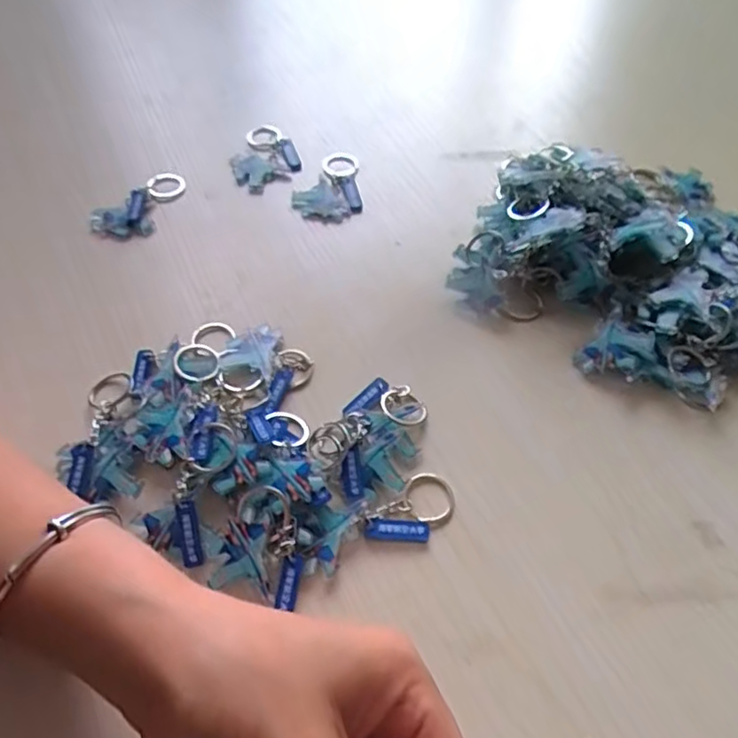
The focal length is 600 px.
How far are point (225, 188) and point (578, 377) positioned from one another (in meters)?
0.27

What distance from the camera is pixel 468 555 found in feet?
0.90

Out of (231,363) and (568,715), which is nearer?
(568,715)

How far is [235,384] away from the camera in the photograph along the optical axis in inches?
12.63

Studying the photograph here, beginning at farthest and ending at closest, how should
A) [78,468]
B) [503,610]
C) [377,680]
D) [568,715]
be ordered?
[78,468], [503,610], [568,715], [377,680]

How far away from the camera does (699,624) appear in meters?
0.26

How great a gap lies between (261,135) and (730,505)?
15.24 inches

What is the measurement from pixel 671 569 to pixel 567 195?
8.83 inches

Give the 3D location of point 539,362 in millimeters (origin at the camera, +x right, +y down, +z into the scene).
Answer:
(96, -4, 336)

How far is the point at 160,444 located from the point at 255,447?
4.7 cm

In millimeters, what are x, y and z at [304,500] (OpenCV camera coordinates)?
(-29, 60, 273)

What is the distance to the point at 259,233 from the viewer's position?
1.313ft

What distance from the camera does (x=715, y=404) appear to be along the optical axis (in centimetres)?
31.5

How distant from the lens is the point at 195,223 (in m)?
0.41

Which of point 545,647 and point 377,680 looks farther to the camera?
point 545,647

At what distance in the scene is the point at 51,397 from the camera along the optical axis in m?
0.34

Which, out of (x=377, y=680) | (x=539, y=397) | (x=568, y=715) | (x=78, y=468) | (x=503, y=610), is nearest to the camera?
(x=377, y=680)

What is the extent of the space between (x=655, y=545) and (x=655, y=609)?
30mm

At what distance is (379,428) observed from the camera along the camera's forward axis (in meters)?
0.30

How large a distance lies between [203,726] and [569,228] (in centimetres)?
29.9

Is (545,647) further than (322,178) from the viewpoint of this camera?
No

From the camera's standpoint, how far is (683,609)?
0.26m

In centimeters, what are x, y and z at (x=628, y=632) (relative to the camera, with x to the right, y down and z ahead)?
(11.1, 11.3, 25.5)
